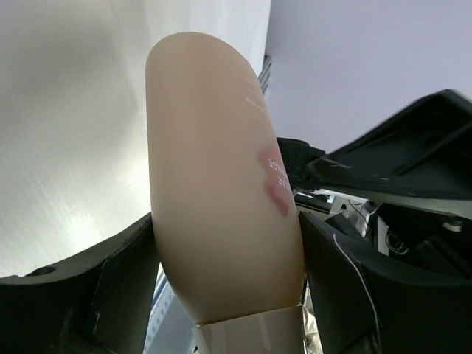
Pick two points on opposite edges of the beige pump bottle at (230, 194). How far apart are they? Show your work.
Real span: about 5.9 cm
Endpoints: (151, 207), (288, 185)
Apparent span = sqrt((288 - 151)^2 + (207 - 185)^2) = 139 px
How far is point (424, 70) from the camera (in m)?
0.601
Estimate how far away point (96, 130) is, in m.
0.164
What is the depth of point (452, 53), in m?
0.566
